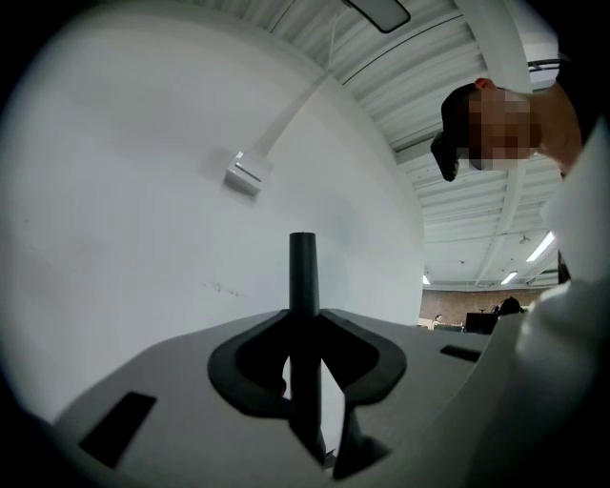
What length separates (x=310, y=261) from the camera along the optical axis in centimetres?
11.4

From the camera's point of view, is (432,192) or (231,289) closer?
(231,289)

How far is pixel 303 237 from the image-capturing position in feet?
0.387

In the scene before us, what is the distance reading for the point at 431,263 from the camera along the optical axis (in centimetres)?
353.0

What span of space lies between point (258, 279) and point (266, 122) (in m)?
0.469

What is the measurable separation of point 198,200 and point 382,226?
82.6 centimetres

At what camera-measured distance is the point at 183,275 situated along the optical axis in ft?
0.744

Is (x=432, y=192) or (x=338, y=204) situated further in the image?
(x=432, y=192)

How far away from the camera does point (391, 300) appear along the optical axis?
75.8 cm

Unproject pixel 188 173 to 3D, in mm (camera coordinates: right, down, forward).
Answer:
(-252, -149, 243)

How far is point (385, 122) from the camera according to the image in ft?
3.305

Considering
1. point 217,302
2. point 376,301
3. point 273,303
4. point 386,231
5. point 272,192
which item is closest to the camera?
point 217,302

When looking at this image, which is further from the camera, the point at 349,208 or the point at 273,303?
the point at 349,208

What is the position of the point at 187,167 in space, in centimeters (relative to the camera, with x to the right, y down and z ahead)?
(-25.7, -16.5, 24.2)

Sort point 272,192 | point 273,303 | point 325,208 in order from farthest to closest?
1. point 325,208
2. point 272,192
3. point 273,303

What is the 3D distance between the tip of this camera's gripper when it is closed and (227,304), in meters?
0.249

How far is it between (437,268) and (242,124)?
18.944 feet

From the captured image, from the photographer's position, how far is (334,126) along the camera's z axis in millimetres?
589

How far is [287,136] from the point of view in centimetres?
41.2

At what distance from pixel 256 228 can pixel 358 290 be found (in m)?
0.460

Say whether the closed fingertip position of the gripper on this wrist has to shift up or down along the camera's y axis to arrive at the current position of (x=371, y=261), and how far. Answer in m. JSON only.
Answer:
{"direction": "down", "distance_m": 0.036}

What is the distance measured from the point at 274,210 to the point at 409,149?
1.637 metres

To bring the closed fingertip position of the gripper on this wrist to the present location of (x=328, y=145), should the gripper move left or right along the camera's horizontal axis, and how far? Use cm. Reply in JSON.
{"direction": "right", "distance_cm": 9.1}

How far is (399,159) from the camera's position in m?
1.205

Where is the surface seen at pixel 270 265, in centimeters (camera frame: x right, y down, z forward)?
(-8.4, 5.6, 34.1)

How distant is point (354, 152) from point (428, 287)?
6.718 metres

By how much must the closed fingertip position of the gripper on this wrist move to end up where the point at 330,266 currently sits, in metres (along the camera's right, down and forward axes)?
(0.075, 0.025, 0.352)
